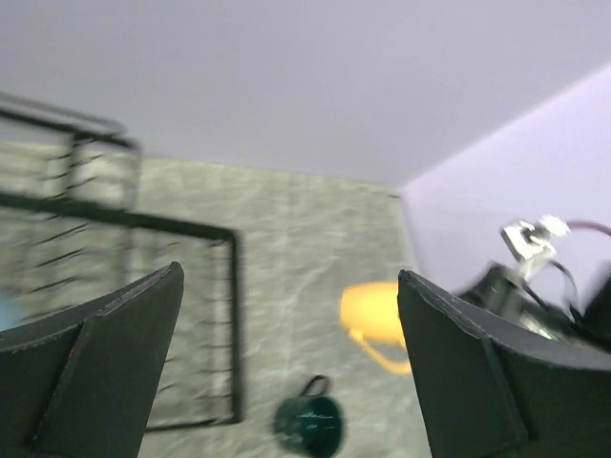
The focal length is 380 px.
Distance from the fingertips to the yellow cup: thirty-two centimetres.
